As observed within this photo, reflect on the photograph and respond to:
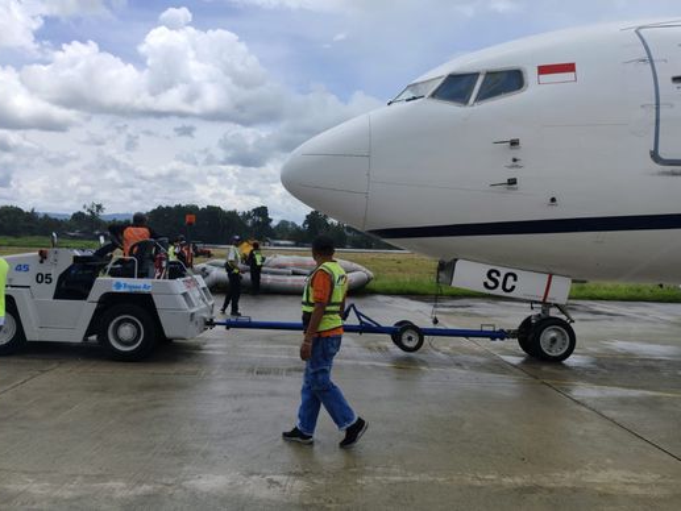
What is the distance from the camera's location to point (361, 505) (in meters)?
3.82

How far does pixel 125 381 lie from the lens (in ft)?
22.1

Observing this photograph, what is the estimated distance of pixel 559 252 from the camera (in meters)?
7.79

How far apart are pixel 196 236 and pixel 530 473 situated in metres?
31.2

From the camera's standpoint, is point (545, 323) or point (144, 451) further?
point (545, 323)

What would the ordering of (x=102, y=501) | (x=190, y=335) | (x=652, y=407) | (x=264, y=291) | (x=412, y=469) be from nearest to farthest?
(x=102, y=501)
(x=412, y=469)
(x=652, y=407)
(x=190, y=335)
(x=264, y=291)

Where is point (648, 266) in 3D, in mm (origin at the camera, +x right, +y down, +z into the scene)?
(3846, 140, 7973)

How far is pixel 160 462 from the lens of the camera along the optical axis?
4362 millimetres

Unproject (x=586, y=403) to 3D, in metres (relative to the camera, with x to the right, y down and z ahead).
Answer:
(2.54, 1.53, 6.57)

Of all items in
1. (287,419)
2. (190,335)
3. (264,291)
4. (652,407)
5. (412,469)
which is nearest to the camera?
(412,469)

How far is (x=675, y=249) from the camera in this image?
769cm

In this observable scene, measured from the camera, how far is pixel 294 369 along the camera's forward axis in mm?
7654

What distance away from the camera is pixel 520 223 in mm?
7598

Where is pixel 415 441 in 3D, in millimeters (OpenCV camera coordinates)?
(604, 1508, 5074)

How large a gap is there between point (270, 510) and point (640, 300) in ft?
58.5

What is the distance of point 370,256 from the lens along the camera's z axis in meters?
54.4

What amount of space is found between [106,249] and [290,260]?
33.2 ft

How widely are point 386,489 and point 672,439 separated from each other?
2.88 metres

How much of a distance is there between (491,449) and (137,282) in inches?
188

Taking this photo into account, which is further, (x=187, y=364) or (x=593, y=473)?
(x=187, y=364)

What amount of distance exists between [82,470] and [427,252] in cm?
520

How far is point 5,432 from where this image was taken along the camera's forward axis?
484 centimetres

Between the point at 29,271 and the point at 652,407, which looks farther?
the point at 29,271
